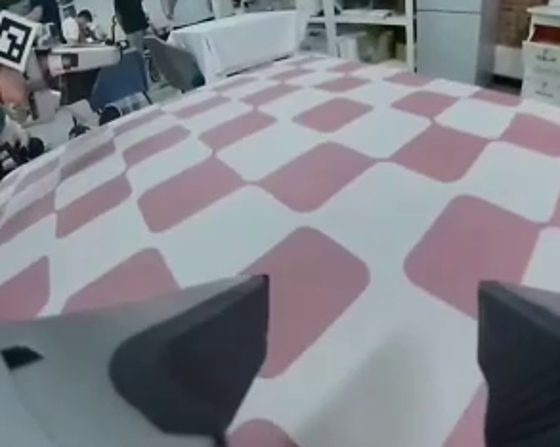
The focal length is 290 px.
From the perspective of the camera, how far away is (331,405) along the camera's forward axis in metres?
0.12

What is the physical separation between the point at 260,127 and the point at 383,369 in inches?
11.15

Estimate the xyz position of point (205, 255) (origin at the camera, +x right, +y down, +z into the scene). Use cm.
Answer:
(-4.9, 2.1, 20.3)

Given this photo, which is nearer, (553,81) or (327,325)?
(327,325)

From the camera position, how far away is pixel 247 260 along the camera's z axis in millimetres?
191

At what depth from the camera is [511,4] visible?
127.5 cm

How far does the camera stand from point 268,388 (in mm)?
135

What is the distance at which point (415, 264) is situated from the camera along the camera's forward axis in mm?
156

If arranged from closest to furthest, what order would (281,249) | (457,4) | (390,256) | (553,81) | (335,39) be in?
(390,256), (281,249), (553,81), (457,4), (335,39)

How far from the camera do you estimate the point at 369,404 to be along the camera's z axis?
0.390ft

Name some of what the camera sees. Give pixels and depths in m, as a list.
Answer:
- tablecloth [329,167]: 0.243 m

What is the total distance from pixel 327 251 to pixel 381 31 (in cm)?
269.3

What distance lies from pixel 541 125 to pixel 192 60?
5.855 ft

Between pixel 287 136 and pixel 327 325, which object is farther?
pixel 287 136

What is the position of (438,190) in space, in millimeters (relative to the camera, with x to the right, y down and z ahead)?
(115, -20, 189)

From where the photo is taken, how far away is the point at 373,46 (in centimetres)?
211.2

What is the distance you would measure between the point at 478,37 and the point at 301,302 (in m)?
2.10

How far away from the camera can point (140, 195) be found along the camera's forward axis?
0.28 metres
